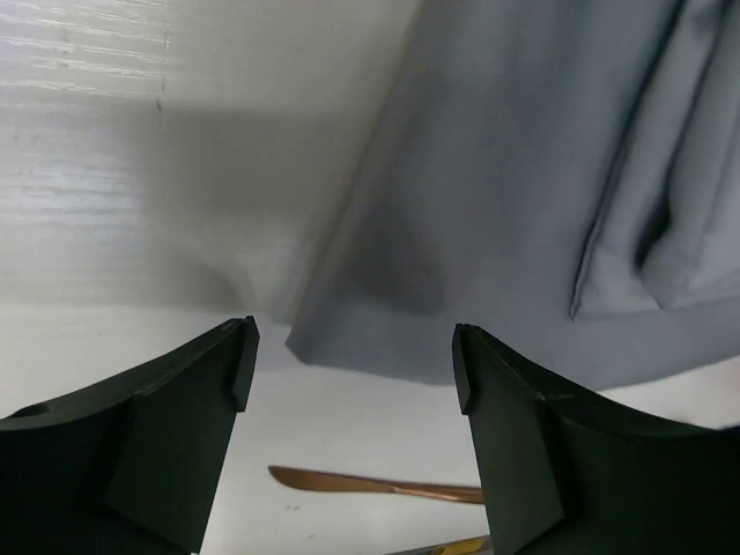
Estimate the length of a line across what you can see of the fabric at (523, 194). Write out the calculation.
True size ≈ 12.2 cm
Endpoints: (350, 194), (732, 194)
Apparent size = 732 - 350 = 382 px
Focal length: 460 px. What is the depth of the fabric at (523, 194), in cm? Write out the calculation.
Distance from the camera = focal length * true size / apparent size = 460 * 12.2 / 382 = 14.7 cm
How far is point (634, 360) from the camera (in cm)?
21.2
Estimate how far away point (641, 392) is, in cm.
26.2
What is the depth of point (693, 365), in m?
0.23
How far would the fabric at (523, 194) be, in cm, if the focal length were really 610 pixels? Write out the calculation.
Distance from the camera = focal length * true size / apparent size = 610 * 12.2 / 382 = 19.5 cm
